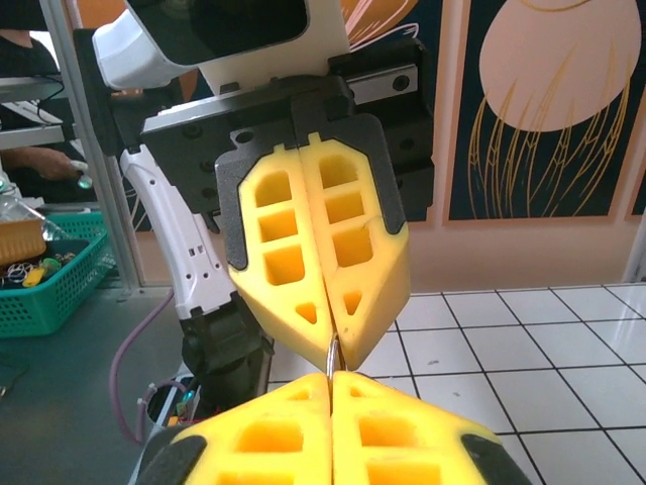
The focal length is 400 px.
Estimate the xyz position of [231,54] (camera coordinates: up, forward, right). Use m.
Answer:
(0.056, 0.116, -0.027)

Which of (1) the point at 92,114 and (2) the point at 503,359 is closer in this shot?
(1) the point at 92,114

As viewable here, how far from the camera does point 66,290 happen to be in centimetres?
66.2

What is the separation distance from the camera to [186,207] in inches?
17.63

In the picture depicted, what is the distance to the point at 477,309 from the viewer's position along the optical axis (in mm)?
682

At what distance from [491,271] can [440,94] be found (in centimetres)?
36.0

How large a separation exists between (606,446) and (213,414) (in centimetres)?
45.1

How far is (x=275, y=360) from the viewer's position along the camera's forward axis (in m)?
0.588

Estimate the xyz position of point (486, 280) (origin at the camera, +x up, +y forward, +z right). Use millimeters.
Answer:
(-68, 803, 330)

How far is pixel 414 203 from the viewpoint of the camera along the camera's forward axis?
174 millimetres

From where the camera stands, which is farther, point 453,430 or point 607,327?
point 607,327

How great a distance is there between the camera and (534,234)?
771 mm

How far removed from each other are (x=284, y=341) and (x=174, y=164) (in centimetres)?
7.4

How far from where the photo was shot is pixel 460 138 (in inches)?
27.47

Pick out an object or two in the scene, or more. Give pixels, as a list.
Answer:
- wire [330, 357]

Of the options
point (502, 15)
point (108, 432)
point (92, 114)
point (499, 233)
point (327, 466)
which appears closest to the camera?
point (327, 466)

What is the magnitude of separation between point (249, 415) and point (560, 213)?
0.835 metres

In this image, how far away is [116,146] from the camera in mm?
426
